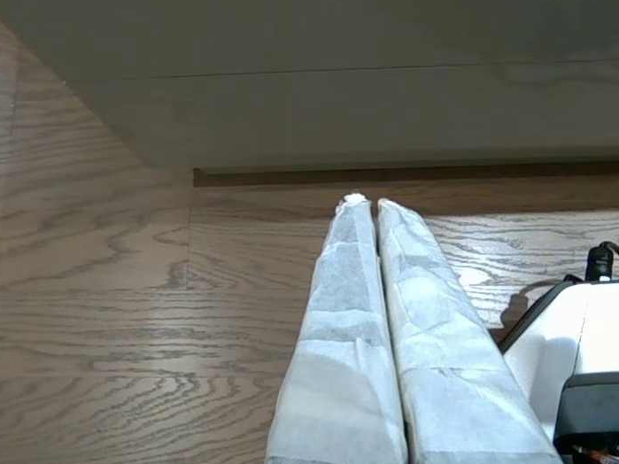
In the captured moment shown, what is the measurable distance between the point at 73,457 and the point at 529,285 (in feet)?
2.35

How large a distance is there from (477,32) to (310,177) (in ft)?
1.41

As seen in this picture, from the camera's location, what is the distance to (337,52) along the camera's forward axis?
55.1cm

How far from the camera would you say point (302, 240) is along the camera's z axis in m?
0.89

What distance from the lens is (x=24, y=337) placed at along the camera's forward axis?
88.4cm

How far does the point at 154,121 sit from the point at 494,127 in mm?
416

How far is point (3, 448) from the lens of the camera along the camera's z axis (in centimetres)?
84.6

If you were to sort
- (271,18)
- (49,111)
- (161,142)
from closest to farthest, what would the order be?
(271,18) → (161,142) → (49,111)

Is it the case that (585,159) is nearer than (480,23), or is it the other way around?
(480,23)

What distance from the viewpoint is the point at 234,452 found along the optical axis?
81.8 centimetres

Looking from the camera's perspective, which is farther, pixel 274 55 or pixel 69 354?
pixel 69 354

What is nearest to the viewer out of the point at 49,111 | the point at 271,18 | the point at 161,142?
the point at 271,18

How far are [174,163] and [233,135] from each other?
14.6 centimetres

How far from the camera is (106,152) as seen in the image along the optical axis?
0.95 m

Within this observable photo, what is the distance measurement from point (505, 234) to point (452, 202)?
0.09 metres

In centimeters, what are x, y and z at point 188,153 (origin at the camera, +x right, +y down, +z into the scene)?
(-16.6, -10.8, 80.9)

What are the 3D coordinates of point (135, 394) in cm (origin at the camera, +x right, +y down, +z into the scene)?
(-25.5, 24.0, 85.0)

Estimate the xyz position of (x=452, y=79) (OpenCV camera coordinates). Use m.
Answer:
(0.150, -0.159, 0.604)

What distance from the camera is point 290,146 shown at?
0.78 meters

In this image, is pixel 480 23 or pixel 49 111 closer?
pixel 480 23

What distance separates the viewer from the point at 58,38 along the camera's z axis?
527 mm

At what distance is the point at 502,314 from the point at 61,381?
66.3cm

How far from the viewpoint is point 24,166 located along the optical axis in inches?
37.67
